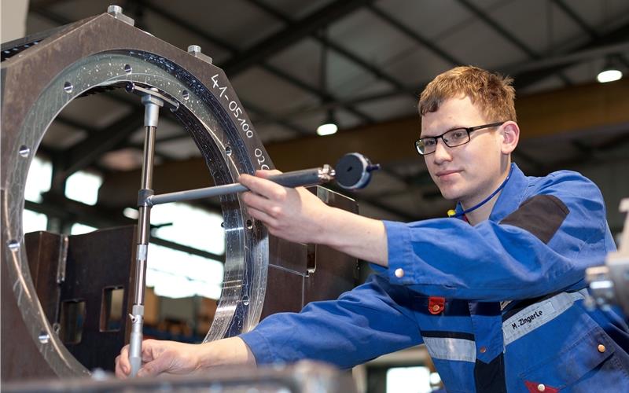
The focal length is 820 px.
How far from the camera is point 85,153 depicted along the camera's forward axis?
793cm

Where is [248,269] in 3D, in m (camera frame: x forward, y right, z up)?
(1.54, -0.12, -0.14)

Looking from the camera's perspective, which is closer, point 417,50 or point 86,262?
point 86,262

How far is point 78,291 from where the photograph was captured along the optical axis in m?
1.64

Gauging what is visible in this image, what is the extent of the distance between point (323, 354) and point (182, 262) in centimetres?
798

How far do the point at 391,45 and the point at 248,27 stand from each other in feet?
4.28

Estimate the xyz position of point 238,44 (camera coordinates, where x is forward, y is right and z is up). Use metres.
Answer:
(7.25, -0.67, 1.35)

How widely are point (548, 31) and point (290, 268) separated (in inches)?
254

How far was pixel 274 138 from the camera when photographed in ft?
27.7

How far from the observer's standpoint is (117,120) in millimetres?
7770

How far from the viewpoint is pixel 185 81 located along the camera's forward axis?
1449 millimetres

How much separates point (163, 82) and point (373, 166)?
49cm

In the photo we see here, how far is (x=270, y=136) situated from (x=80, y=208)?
2035 millimetres

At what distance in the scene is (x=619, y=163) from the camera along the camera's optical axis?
9719mm

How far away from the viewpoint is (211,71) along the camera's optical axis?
58.5 inches

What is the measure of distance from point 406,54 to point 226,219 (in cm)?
619

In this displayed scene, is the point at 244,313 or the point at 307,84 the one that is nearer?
the point at 244,313

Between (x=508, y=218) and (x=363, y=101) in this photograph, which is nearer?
(x=508, y=218)

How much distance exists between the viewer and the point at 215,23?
6.91 metres

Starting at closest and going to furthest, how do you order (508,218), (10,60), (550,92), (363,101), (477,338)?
(10,60), (508,218), (477,338), (550,92), (363,101)

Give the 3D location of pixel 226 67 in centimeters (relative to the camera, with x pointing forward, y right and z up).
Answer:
(729, -79, 114)

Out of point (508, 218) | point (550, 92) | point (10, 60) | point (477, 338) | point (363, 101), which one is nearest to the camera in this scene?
point (10, 60)

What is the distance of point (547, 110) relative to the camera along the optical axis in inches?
230
